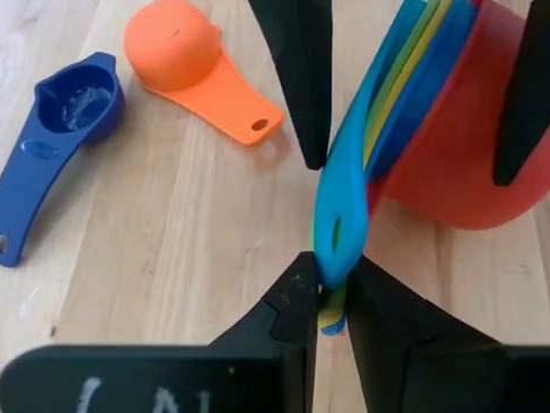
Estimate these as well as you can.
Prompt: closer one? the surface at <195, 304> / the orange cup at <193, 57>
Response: The surface at <195, 304> is nearer.

